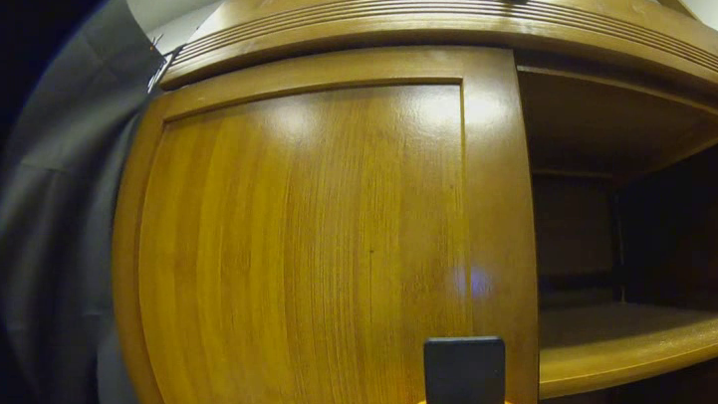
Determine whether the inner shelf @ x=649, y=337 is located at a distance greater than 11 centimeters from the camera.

Yes

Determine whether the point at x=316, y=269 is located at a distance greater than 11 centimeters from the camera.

Yes

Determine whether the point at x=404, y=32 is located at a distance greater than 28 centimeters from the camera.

No

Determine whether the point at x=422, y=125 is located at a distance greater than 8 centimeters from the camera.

Yes

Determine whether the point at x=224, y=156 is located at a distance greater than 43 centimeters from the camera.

No

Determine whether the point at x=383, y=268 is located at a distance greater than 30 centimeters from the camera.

No

